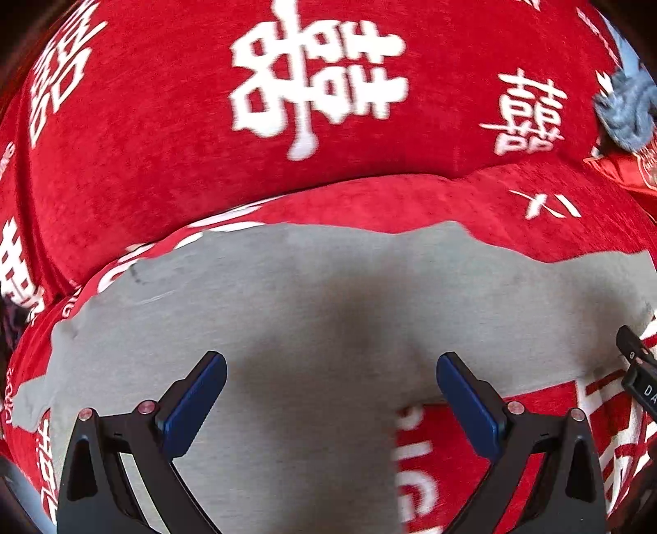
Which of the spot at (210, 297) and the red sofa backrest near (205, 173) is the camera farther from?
the red sofa backrest near (205, 173)

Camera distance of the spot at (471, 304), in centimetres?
15.4 centimetres

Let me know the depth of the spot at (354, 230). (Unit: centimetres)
22.3 centimetres

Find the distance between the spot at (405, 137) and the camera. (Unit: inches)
10.2 inches

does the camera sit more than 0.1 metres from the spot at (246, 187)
yes

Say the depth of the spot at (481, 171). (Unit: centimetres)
31.2 centimetres

